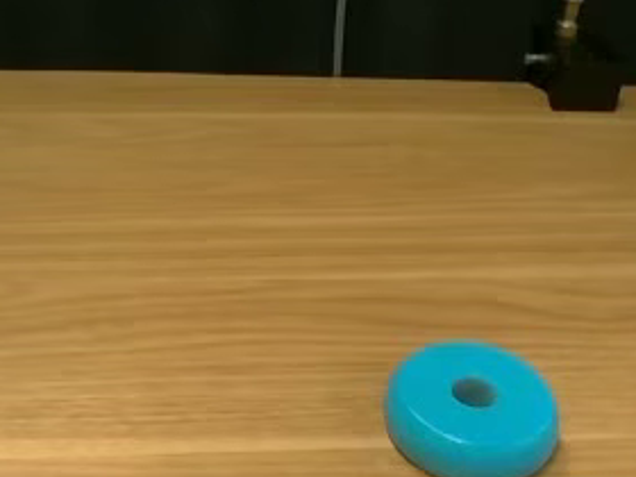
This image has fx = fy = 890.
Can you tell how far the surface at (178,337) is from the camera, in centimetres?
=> Along the camera's viewing axis, the surface at (178,337) is 36.0 cm out.
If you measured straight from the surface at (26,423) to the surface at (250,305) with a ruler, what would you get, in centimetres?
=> The segment joining the surface at (26,423) and the surface at (250,305) has a length of 11.1 cm.
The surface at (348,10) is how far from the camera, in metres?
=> The distance from the camera to the surface at (348,10) is 0.684 m.
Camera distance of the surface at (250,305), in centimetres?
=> The camera sees the surface at (250,305) at a depth of 38.3 cm.
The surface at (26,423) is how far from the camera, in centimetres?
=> The distance from the camera to the surface at (26,423) is 31.1 cm.
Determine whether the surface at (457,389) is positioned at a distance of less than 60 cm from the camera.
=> Yep
